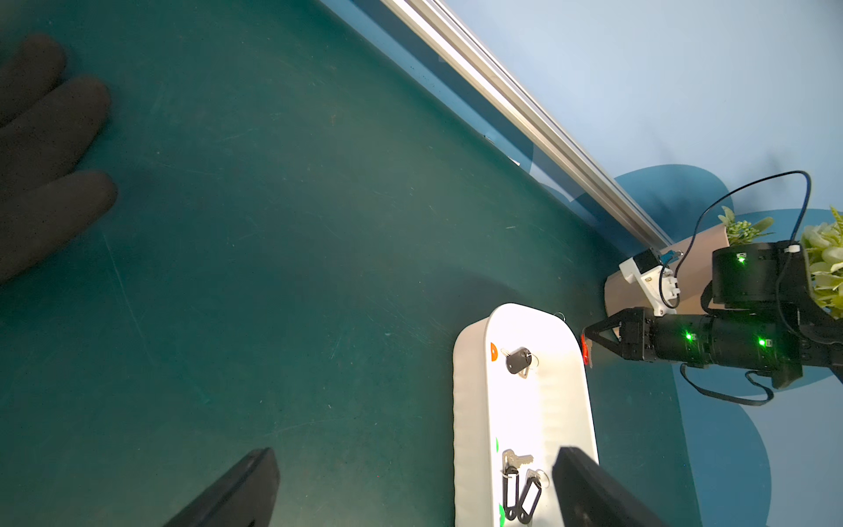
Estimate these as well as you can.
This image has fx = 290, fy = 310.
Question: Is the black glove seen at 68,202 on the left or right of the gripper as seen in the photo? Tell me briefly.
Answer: Should be left.

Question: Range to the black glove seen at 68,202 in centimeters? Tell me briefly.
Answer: 14.6 cm or so.

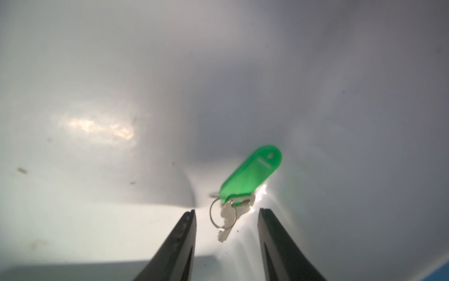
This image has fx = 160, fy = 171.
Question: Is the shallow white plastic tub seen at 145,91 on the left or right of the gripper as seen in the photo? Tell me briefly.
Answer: Should be left.

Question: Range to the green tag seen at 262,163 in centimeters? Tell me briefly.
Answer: 9.9 cm or so.

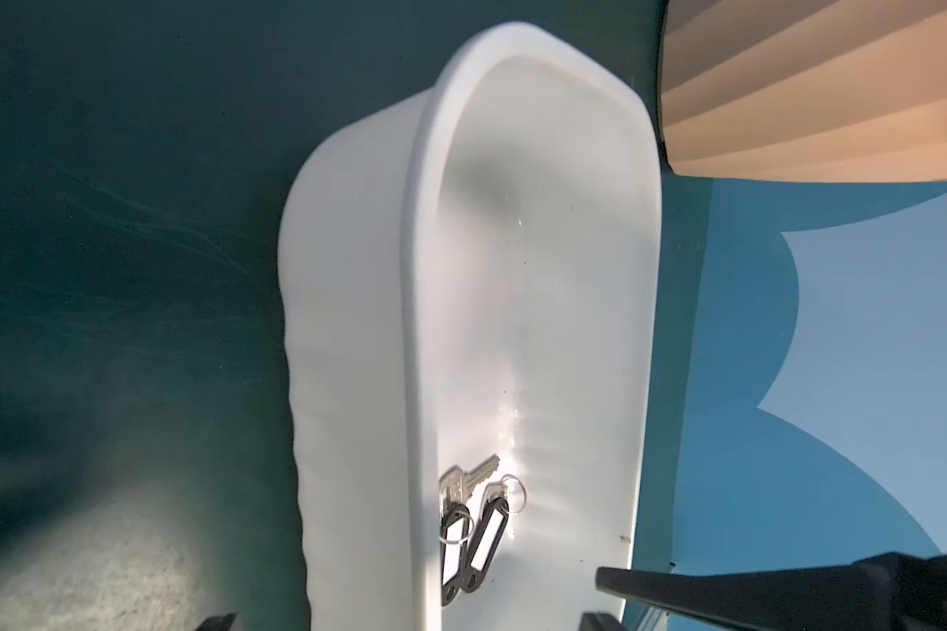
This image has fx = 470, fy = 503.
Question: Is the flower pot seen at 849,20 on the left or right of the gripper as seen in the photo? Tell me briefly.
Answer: Should be right.

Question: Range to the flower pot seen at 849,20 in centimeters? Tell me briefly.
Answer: 26.5 cm or so.

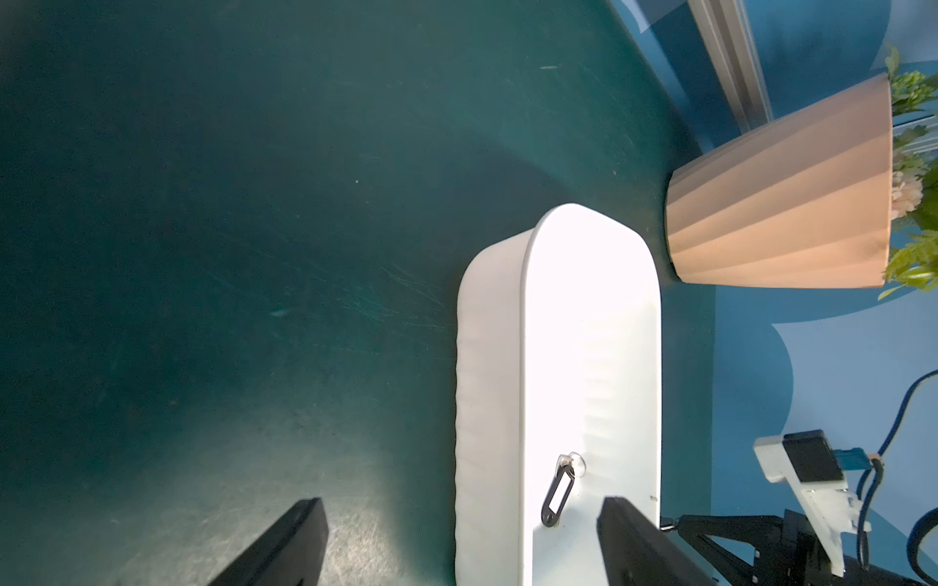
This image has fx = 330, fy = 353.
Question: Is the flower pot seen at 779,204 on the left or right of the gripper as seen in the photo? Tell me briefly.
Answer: Should be right.

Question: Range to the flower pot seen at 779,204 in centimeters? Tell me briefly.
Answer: 31.9 cm or so.

